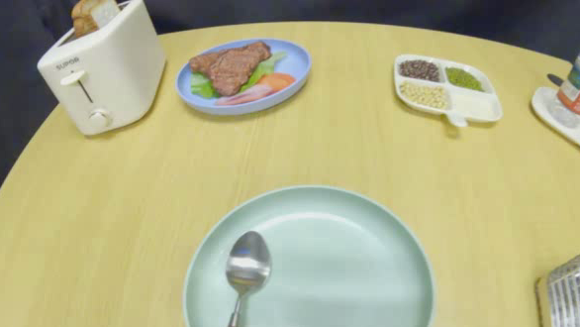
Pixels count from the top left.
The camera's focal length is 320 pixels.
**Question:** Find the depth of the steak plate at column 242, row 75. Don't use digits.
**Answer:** forty-five centimetres

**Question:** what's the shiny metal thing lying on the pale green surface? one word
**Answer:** spoon

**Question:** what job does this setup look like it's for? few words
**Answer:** setting a table for a meal

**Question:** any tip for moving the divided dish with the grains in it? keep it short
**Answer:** keep it level to avoid spills

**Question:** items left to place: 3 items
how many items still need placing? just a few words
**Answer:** 3 items

